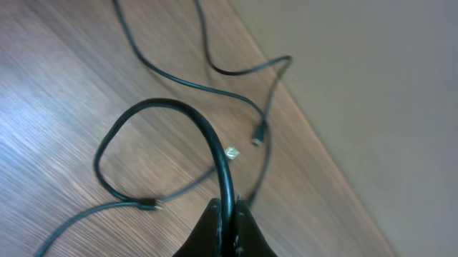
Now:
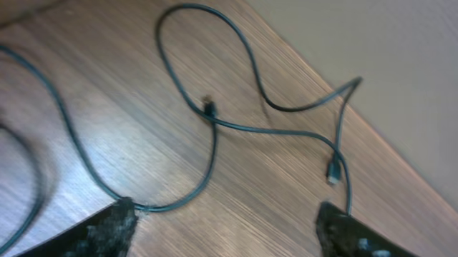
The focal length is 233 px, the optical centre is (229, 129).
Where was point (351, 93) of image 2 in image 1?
[284, 69]
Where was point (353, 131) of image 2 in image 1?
[281, 106]
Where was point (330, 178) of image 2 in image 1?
[255, 140]
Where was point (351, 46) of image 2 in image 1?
[288, 30]
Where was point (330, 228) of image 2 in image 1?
on the gripper
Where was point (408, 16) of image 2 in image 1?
[332, 13]
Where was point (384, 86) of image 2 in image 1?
[309, 70]
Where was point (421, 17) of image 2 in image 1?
[340, 16]
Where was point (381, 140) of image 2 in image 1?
[302, 117]
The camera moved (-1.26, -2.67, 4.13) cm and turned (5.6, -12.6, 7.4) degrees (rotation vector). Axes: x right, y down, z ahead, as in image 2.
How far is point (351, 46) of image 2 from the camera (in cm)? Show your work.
In image 1: (288, 30)
Lens distortion: small
Without the rotation = (288, 30) rotated by (-5.6, 12.6, -7.4) degrees = (330, 39)
Parallax in x = 330 - 351 = -21 px
Pixels from centre = 330 - 229 = 101 px
Depth = (focal length * move right - pixels from centre * move ahead) / parallax = (233 * (-1.26) - 101 * 4.13) / (-21) = (-293.58 - 417.13) / (-21) = -710.71 / (-21) = 33.8 cm
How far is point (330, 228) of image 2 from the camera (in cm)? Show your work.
In image 1: it moves with the camera, so can't triangulate
Depth by eye ~ 8.3 cm
